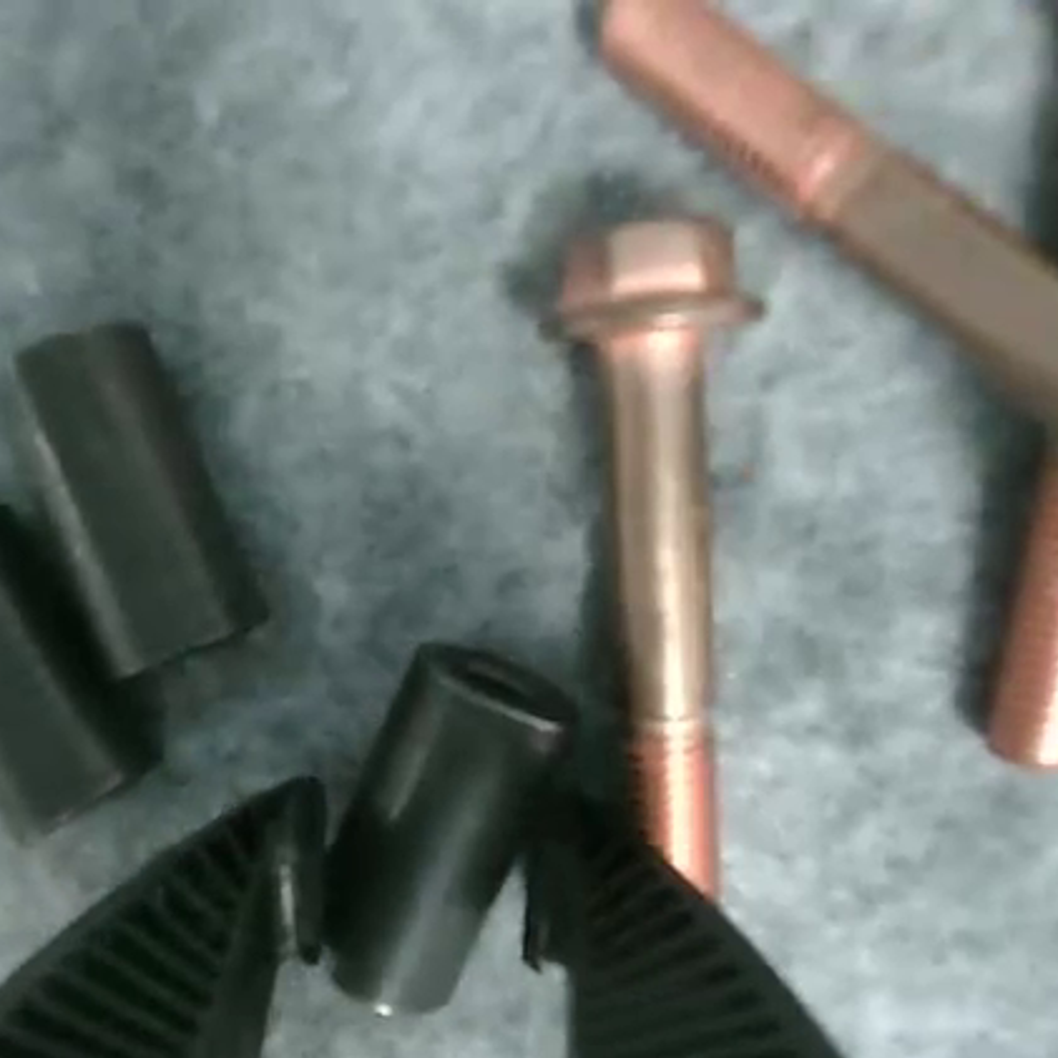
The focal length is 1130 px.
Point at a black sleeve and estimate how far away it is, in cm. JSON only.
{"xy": [453, 767], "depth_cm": 10.7}
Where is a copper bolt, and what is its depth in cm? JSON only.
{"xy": [662, 506], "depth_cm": 10.5}
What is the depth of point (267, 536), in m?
0.122
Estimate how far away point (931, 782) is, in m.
0.110
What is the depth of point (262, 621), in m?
0.118
